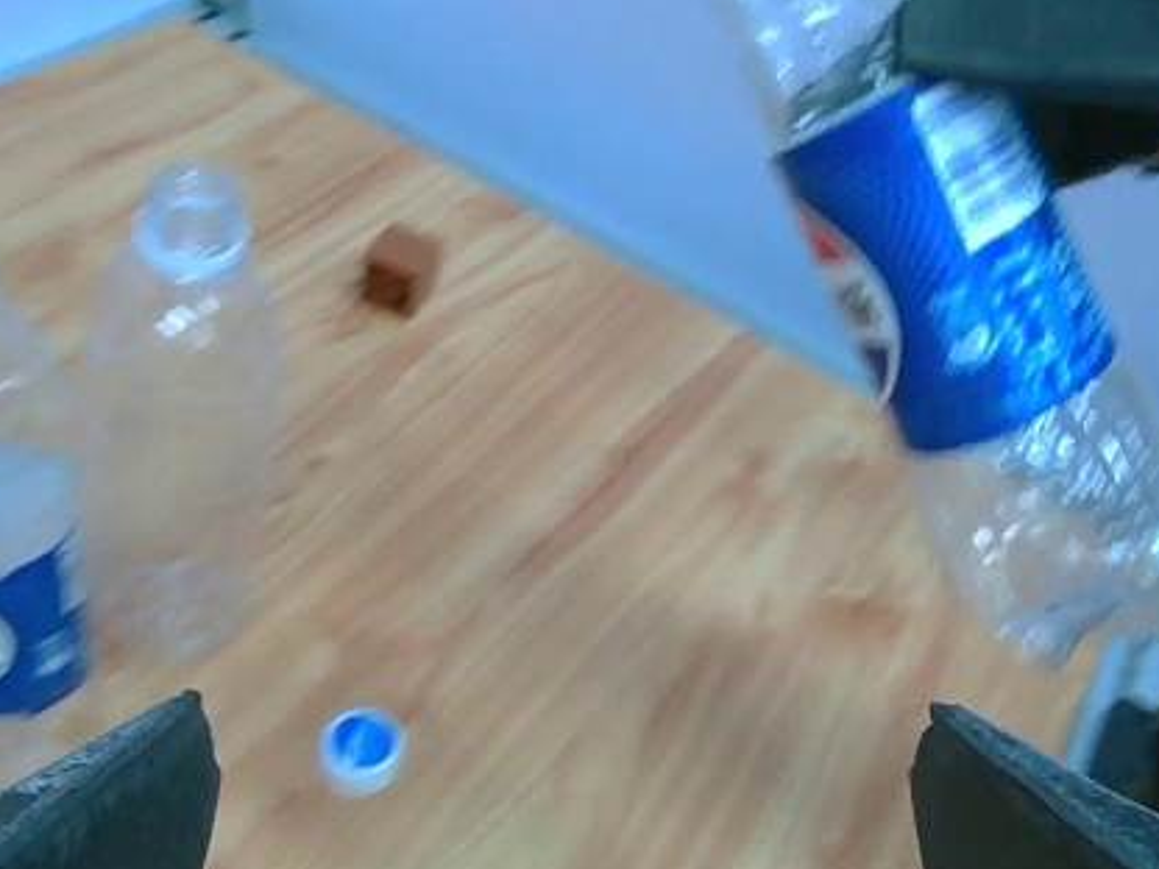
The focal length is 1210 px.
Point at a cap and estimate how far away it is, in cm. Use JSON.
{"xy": [360, 745], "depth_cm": 47.0}
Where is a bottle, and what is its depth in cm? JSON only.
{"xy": [1051, 466], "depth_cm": 26.9}
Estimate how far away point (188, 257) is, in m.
0.36
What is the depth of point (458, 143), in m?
0.85
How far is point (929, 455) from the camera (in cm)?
27.6
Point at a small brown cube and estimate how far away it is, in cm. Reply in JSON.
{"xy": [402, 257], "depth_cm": 64.3}
